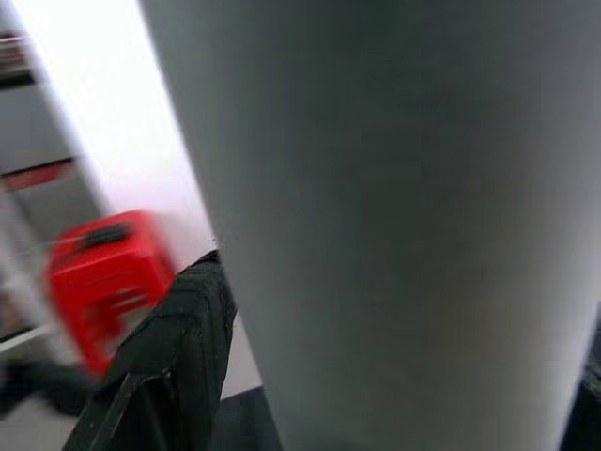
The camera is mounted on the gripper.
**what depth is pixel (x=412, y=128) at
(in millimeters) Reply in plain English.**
Pixel (x=412, y=128) lies at roughly 33 millimeters from the camera.

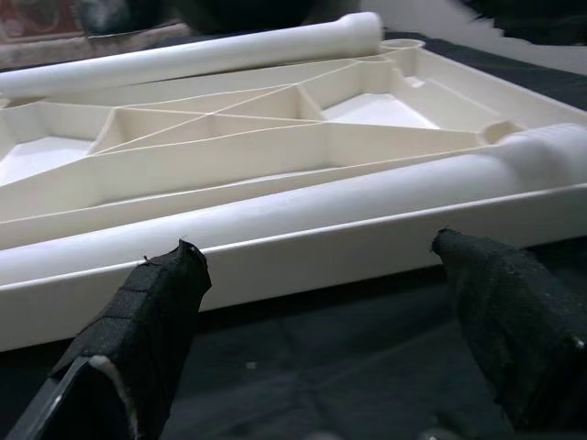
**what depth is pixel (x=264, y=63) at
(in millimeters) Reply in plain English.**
Pixel (x=264, y=63) lies at roughly 381 millimeters from the camera.

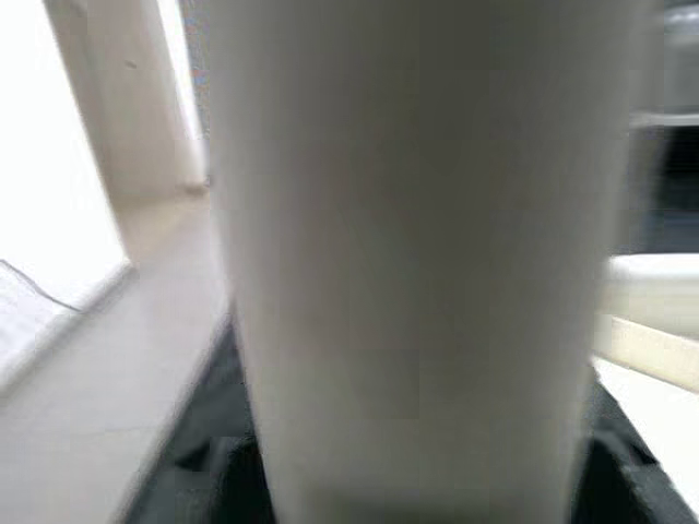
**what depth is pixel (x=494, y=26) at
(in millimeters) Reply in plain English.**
Pixel (x=494, y=26) lies at roughly 36 millimeters from the camera.

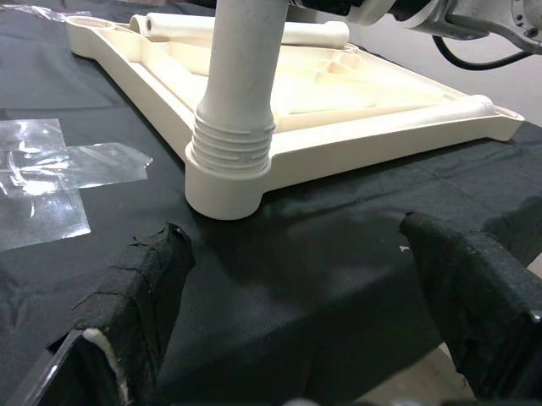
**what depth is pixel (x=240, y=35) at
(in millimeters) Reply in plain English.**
Pixel (x=240, y=35) lies at roughly 150 millimeters from the camera.

